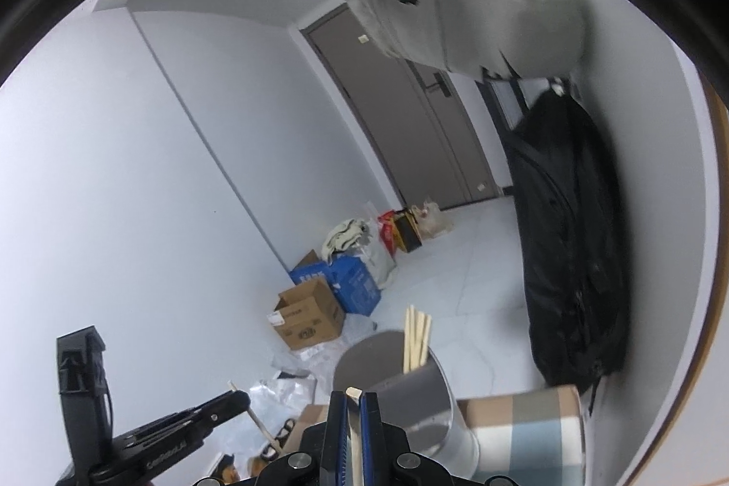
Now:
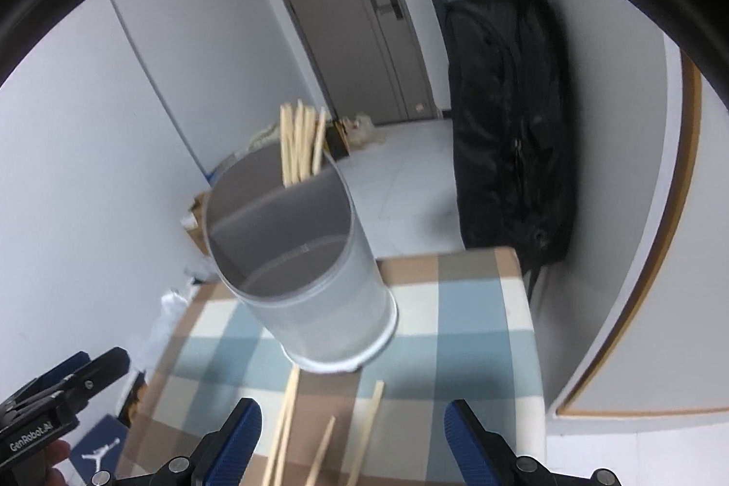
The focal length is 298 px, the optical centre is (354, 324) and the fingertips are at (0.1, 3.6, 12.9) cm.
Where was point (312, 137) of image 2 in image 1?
[422, 334]
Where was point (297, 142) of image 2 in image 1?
[410, 341]
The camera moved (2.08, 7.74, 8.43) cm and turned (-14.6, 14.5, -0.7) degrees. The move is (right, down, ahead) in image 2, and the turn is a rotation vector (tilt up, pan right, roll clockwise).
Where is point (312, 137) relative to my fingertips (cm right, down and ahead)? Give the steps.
Match in image 1: (422, 334)
Lens distortion: too large to triangulate
Depth by eye ≈ 18.5 cm
Right of the camera ≈ -3.1 cm
Down from the camera ≈ -13.6 cm
From the fingertips = (right, down, depth) − fingertips = (-3.1, -13.6, 18.5) − (0.1, 3.6, 12.9) = (-3.2, -17.2, 5.6) cm
Is that point where the fingertips would close? no
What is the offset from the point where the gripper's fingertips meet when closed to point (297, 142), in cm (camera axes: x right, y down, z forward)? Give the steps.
Match in image 1: (410, 341)
Lens distortion: too large to triangulate
Depth by eye ≈ 19.0 cm
Right of the camera ≈ -4.3 cm
Down from the camera ≈ -13.6 cm
From the fingertips = (right, down, depth) − fingertips = (-4.3, -13.6, 19.0) − (0.1, 3.6, 12.9) = (-4.4, -17.2, 6.1) cm
Is that point where the fingertips would close? no
